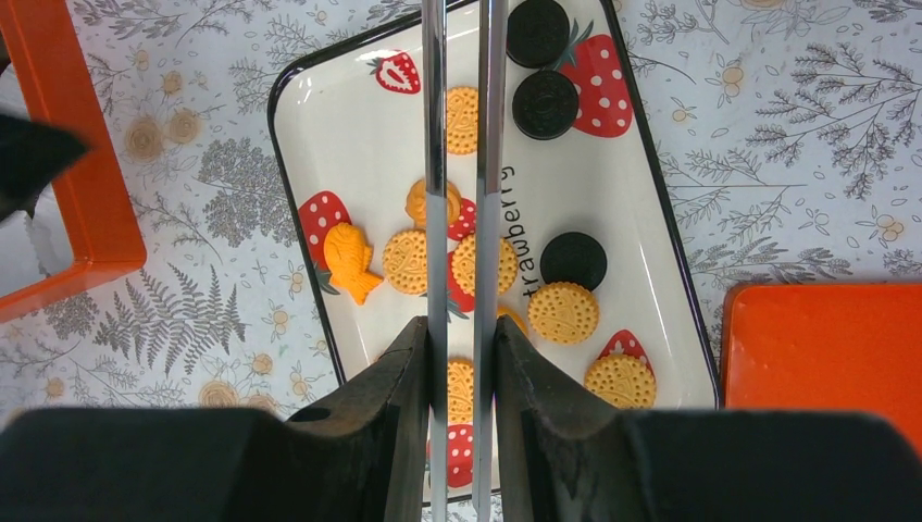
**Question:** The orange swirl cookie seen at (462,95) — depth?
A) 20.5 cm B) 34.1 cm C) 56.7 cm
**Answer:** B

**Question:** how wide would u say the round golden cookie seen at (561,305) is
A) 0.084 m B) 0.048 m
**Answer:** B

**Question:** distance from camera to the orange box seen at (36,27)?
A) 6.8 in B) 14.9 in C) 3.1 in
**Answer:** B

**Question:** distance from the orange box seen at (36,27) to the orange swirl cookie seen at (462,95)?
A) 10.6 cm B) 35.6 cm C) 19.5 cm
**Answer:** B

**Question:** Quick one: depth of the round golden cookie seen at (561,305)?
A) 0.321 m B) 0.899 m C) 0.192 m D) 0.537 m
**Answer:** A

